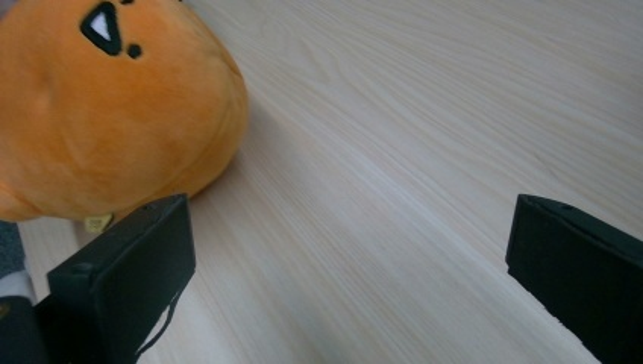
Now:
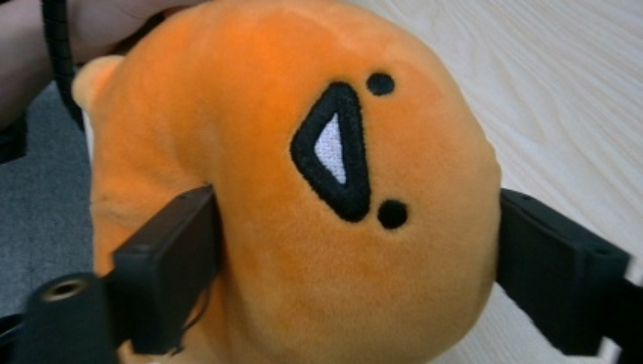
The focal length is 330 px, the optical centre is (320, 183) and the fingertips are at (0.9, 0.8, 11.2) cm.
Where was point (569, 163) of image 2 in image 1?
[343, 92]
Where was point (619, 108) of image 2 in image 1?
[376, 59]
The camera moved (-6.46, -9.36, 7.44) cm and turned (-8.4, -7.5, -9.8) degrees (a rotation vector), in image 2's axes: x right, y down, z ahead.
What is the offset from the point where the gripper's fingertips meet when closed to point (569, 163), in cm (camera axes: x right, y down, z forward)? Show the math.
Match in image 1: (343, 92)
Lens distortion: small
With the camera's turn undone = (343, 92) rotated by (8.4, 7.5, 9.8) degrees = (410, 44)
Disparity in x = 410 - 569 = -159 px
Pixels from centre = 410 - 320 = 90 px
Depth = (focal length * move right - pixels from centre * move ahead) / disparity = (330 * (-6.46) - 90 * 7.44) / (-159) = (-2131.8 - 669.6) / (-159) = -2801.4 / (-159) = 17.6 cm
Right of the camera: about 13.5 cm
Down from the camera: about -1.1 cm
Offset = (right, down, depth) - fingertips = (13.5, -1.1, 17.6) - (0.9, 0.8, 11.2) = (12.6, -1.9, 6.4) cm
Between the fingers? no
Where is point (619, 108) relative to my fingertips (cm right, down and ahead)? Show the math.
Match in image 1: (376, 59)
Lens distortion: small
With the camera's turn undone = (376, 59) rotated by (8.4, 7.5, 9.8) degrees = (454, 11)
Disparity in x = 454 - 619 = -165 px
Pixels from centre = 454 - 320 = 134 px
Depth = (focal length * move right - pixels from centre * move ahead) / disparity = (330 * (-6.46) - 134 * 7.44) / (-165) = (-2131.8 - 996.96) / (-165) = -3128.76 / (-165) = 19.0 cm
Right of the camera: about 17.4 cm
Down from the camera: about -4.3 cm
Offset = (right, down, depth) - fingertips = (17.4, -4.3, 19.0) - (0.9, 0.8, 11.2) = (16.5, -5.1, 7.8) cm
Between the fingers? no
